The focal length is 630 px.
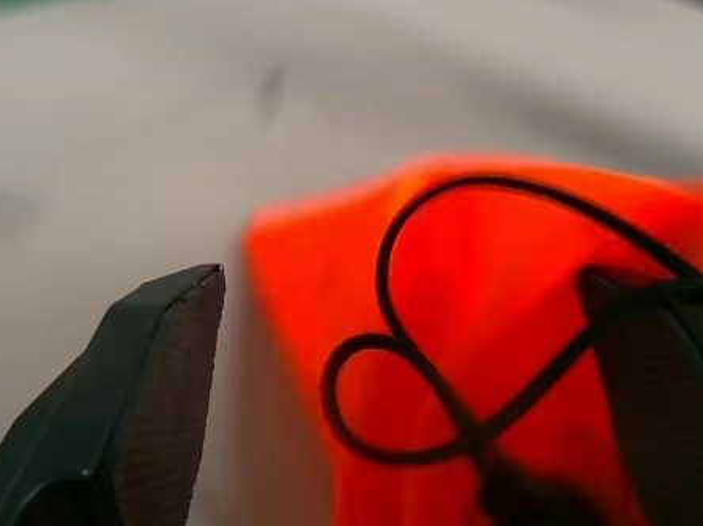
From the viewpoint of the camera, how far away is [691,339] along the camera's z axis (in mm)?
71

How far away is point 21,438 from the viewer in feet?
0.200

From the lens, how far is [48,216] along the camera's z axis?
18.1 cm

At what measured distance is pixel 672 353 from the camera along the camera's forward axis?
74 mm

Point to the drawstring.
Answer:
(470,333)

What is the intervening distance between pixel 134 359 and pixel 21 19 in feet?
0.872

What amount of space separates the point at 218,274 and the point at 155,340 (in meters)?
0.027

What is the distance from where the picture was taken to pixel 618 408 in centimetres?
8.9

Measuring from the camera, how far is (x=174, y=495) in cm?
7.1

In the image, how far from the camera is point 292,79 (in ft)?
0.929

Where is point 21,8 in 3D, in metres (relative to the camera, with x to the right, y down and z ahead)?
(-0.152, -0.117, 0.277)

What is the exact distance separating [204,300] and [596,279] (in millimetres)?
59

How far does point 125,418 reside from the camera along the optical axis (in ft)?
0.201

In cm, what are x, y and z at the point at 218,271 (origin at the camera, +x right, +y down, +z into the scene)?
(-2.1, 0.1, 9.7)
